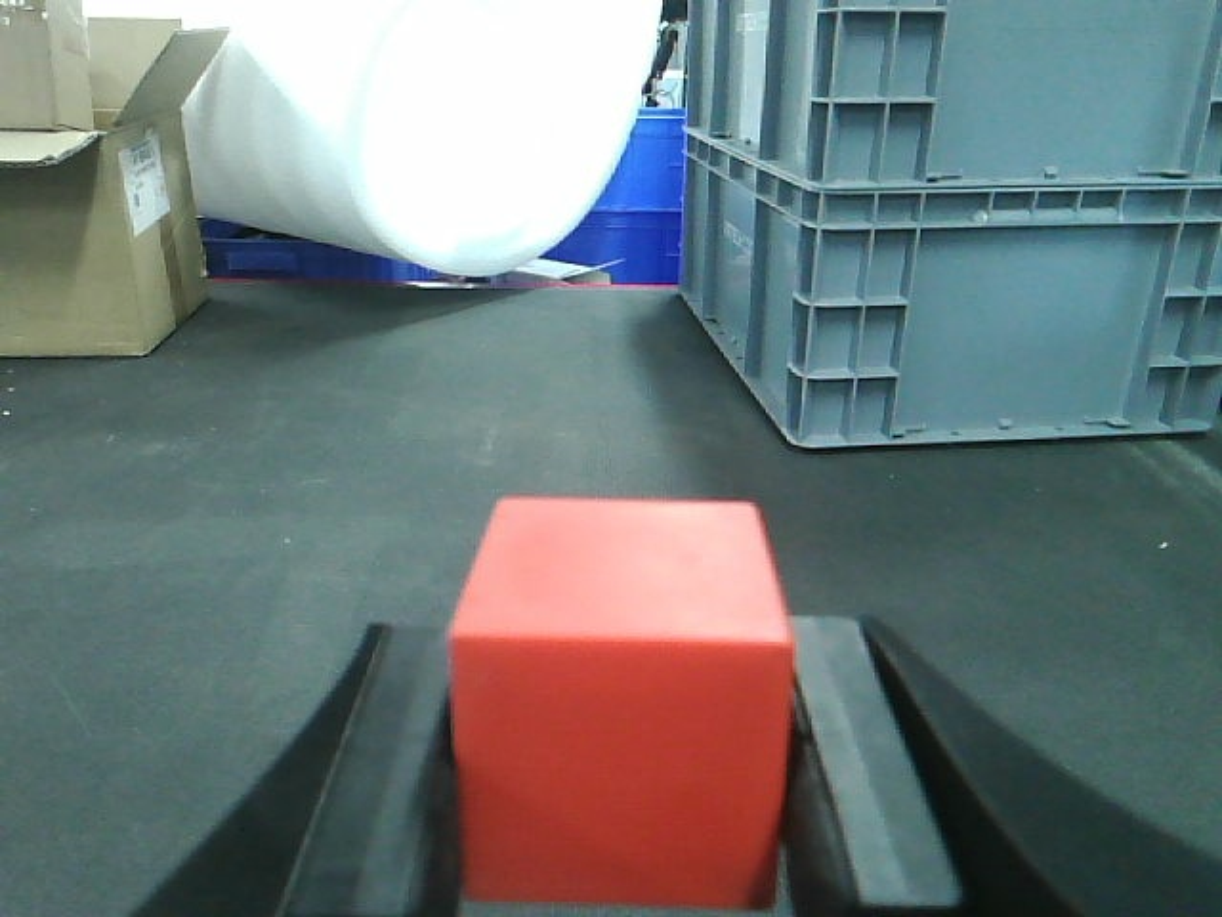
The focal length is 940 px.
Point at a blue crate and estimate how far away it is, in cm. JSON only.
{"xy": [638, 239], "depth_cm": 169.5}
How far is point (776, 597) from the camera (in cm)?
9.2
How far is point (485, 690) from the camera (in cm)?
8.8
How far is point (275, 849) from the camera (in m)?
0.071
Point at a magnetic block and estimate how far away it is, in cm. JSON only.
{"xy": [621, 640], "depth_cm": 8.5}
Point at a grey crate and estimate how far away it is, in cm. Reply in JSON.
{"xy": [927, 314], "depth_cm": 85.1}
